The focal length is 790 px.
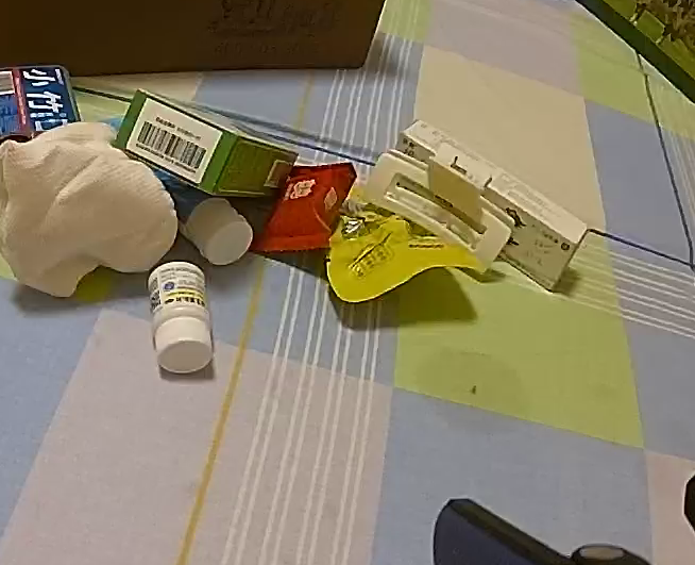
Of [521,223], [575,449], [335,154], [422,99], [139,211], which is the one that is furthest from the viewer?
[422,99]

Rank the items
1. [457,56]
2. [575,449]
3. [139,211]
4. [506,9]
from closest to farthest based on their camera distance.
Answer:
1. [139,211]
2. [575,449]
3. [457,56]
4. [506,9]

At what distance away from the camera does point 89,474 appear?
30.5 centimetres

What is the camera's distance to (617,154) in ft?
1.966

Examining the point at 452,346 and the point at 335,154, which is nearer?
the point at 452,346

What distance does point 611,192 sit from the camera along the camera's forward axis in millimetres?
561

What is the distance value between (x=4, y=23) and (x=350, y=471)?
32.6cm

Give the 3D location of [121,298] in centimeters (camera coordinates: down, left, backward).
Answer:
(0.7, 10.9, -37.2)

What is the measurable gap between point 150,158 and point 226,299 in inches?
3.24

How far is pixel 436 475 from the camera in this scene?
0.356m

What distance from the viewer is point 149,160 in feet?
1.154

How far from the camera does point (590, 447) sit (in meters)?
0.394

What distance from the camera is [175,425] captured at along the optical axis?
33.4cm

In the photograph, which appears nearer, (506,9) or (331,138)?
(331,138)

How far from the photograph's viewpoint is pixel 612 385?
42.9 centimetres

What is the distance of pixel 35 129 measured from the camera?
1.295 ft

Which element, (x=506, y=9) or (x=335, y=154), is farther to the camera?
(x=506, y=9)

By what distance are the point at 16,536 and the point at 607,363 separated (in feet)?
1.074

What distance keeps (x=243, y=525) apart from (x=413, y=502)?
0.256ft

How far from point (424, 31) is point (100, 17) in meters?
0.292

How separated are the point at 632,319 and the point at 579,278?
0.043 m

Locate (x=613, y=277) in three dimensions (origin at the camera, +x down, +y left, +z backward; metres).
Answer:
(-0.004, -0.174, -0.496)

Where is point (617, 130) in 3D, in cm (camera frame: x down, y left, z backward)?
(-12.4, -22.8, -62.4)
